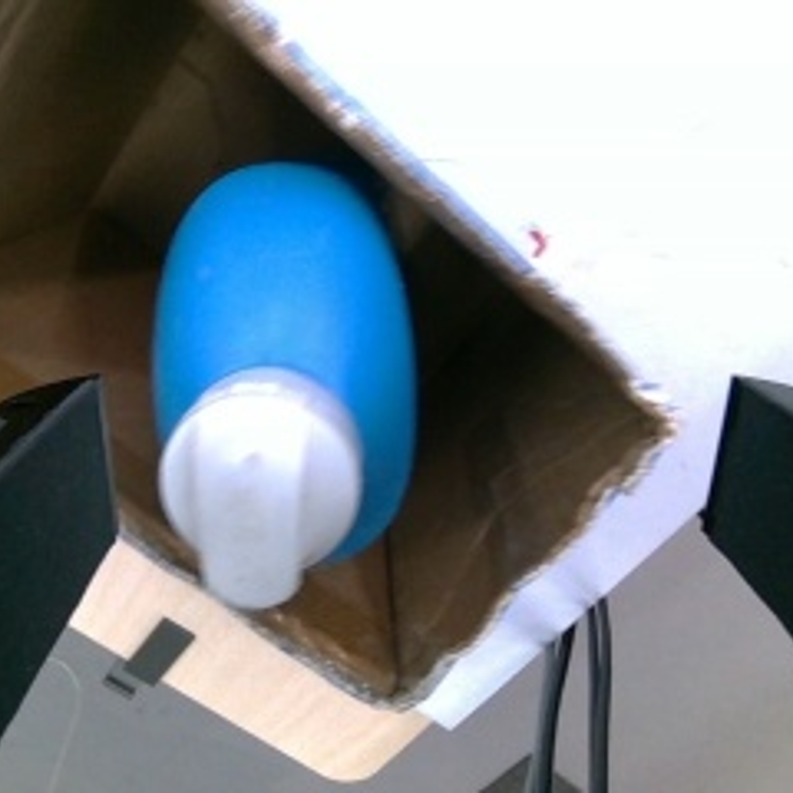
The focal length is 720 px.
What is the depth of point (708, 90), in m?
0.27
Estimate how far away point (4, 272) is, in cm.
20.0
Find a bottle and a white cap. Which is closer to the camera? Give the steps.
Bottle: pixel (285, 312), depth ≈ 13.1 cm
White cap: pixel (256, 493), depth ≈ 10.9 cm
Comparison: 10.9 < 13.1
Answer: white cap
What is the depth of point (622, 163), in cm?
28.2
